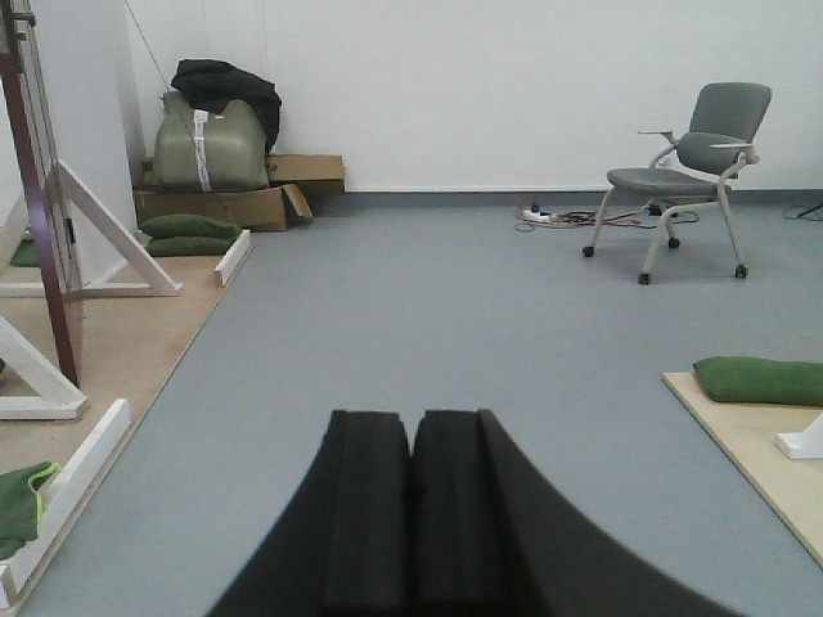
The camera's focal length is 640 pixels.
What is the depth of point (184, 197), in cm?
349.9
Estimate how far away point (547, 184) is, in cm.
414.3
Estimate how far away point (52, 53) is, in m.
2.39
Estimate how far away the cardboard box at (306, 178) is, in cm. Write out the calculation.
Actual size ~ 23.5 cm
Opposite edges: (306, 156), (306, 196)
Size in the image = 196 - 156 = 40 px
Distance = focal length * actual size / size in the image = 640 * 23.5 / 40 = 376.0 cm
